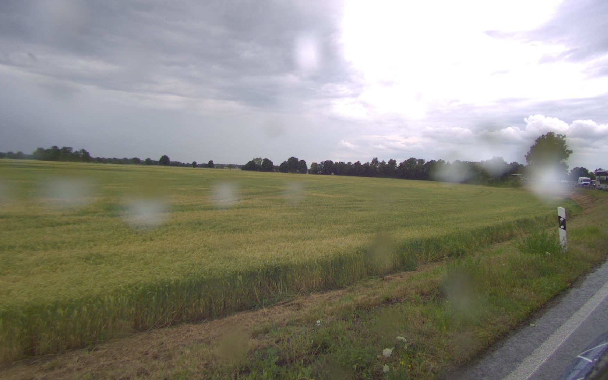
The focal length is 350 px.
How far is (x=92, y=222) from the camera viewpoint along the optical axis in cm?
1275

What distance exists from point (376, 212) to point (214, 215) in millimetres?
8820

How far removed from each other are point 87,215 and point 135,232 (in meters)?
5.90

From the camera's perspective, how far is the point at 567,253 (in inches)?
263

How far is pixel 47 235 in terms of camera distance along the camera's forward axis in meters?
10.2

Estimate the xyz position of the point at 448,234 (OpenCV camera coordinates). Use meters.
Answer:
(4.95, 1.45, 11.82)

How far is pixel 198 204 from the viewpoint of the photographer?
69.6 feet

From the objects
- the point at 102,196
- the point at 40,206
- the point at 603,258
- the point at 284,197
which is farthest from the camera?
the point at 284,197

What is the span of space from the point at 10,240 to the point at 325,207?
16.1 metres

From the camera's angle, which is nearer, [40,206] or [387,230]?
[387,230]

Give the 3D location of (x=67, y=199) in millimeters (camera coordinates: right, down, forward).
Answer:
(-14565, 557, 21608)

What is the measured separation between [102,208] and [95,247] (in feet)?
34.6

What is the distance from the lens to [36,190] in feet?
84.7

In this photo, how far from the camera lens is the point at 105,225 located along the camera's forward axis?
40.8 feet

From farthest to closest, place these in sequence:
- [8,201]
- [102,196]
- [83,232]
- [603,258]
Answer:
[102,196]
[8,201]
[83,232]
[603,258]

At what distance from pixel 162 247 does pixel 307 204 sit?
15.6 m

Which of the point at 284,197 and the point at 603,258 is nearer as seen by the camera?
the point at 603,258

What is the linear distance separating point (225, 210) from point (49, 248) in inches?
402

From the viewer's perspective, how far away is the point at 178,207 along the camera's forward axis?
61.1 feet

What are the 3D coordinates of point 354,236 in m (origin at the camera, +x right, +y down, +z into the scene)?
(1.71, 1.50, 11.52)

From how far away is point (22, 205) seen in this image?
17.8 m

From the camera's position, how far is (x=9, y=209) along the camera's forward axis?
16.0 metres

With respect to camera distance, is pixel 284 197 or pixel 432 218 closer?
pixel 432 218
